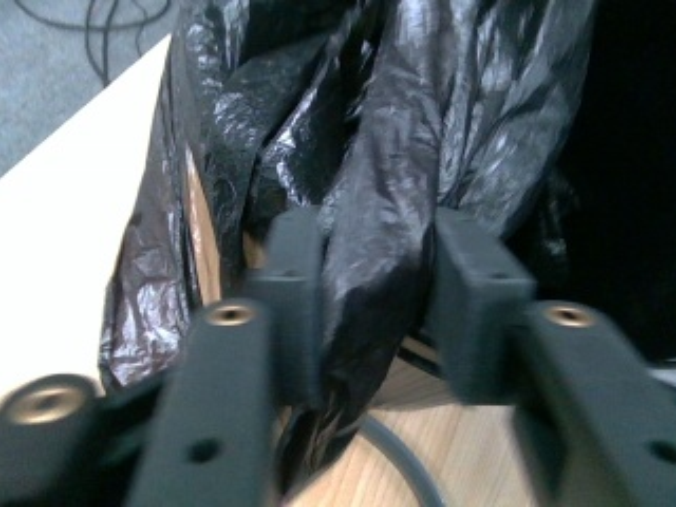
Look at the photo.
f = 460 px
The bag at (393, 127) from the spot at pixel (58, 117), distance?

54.0 in

The spot at pixel (138, 163) from the spot at pixel (425, 246), distance?

15.8 in

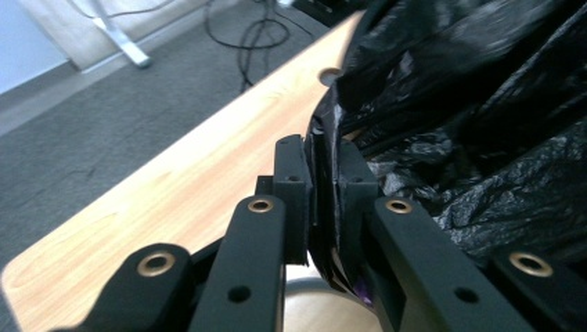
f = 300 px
The spot at pixel (337, 190) from the spot at pixel (62, 98), distance?

68.3 in

The spot at pixel (294, 291) from the wooden table at (180, 187), distance?

8.5 in

